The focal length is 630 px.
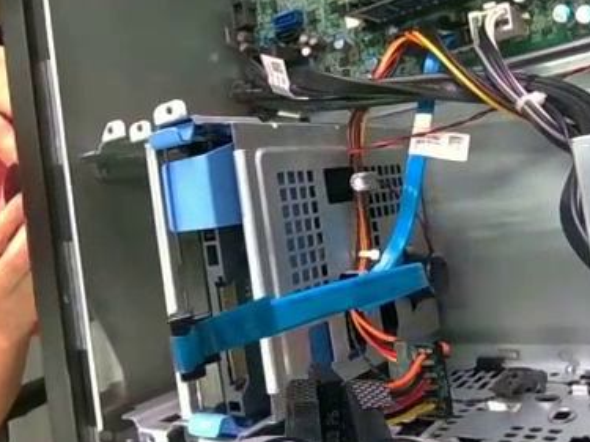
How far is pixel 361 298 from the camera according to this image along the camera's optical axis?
17.1 centimetres

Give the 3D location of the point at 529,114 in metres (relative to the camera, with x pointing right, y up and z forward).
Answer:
(0.088, 0.040, 0.230)

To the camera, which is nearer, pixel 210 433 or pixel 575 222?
pixel 575 222

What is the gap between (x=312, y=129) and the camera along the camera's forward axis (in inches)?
10.51

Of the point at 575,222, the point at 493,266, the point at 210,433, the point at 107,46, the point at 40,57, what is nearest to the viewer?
the point at 575,222

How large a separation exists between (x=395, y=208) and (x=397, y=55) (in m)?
0.073

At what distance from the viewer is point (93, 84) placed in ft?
0.906

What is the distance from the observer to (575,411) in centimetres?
25.1

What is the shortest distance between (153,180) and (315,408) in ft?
0.417

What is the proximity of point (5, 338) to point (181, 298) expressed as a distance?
0.417m

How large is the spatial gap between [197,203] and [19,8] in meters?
0.120

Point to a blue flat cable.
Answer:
[398,241]

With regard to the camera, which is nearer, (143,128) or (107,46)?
(143,128)

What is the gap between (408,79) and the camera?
0.889 feet

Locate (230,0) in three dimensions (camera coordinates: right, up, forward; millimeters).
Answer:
(-40, 137, 379)

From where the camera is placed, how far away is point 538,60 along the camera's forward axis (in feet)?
0.939

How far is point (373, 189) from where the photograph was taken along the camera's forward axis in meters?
0.287

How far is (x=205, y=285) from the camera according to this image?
23.4 centimetres
